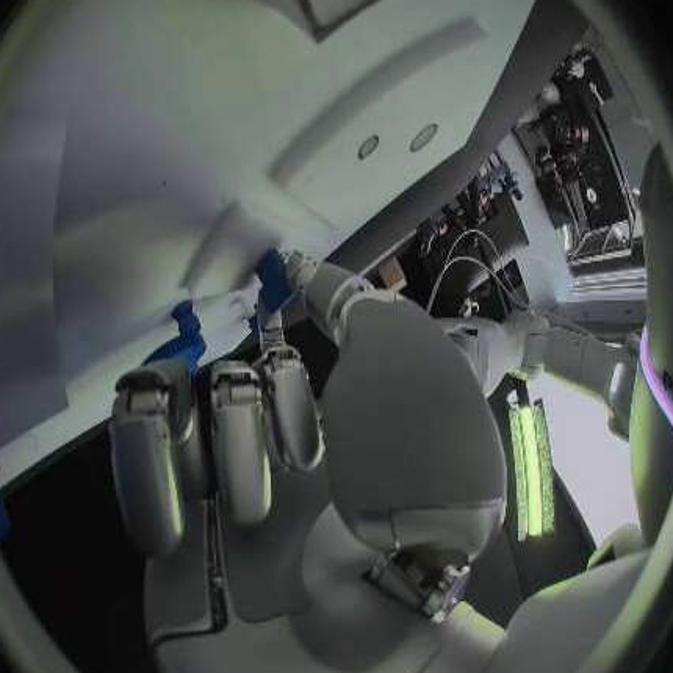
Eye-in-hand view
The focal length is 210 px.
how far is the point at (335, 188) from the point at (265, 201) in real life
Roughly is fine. Straight line: 4 cm.
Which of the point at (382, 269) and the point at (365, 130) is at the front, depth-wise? It's the point at (365, 130).
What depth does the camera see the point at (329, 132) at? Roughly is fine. Maybe 7 cm.
